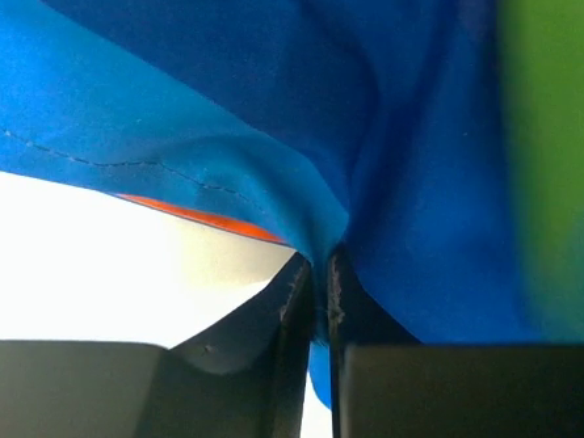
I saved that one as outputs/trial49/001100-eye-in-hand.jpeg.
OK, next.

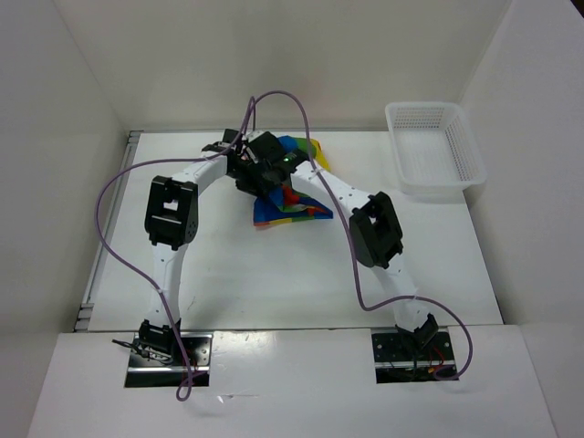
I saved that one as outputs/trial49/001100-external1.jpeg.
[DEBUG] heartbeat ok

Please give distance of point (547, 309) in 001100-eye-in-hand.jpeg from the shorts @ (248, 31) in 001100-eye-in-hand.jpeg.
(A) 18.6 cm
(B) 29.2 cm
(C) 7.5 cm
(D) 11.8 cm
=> D
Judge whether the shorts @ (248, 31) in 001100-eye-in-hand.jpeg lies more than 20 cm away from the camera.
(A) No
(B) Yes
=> A
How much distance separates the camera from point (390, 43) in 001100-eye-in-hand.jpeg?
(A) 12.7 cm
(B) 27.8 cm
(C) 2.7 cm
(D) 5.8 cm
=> A
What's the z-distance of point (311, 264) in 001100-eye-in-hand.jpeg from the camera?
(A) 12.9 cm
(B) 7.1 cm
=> A
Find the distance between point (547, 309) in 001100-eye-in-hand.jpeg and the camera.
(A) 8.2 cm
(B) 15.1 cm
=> B
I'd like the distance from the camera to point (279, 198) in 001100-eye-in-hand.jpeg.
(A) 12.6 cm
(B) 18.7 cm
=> A
